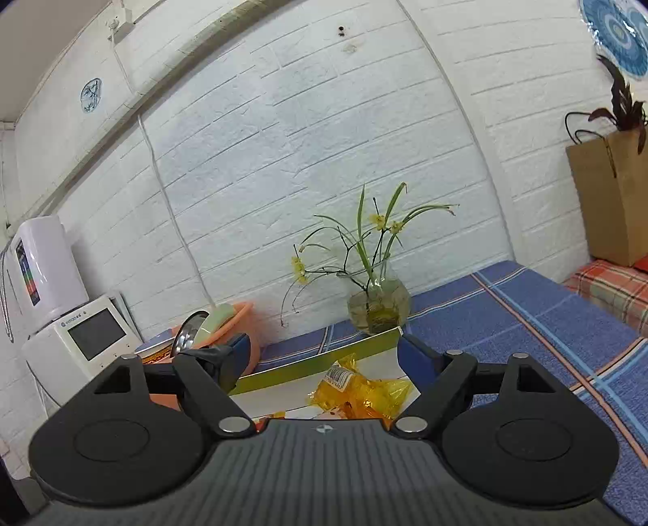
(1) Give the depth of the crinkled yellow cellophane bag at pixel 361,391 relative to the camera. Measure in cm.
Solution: 23.1 centimeters.
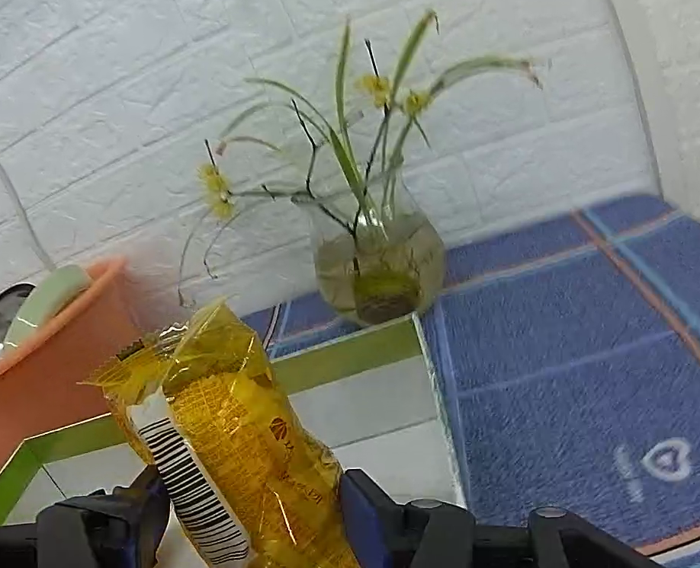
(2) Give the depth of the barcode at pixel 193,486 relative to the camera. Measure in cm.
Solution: 11.2 centimeters.
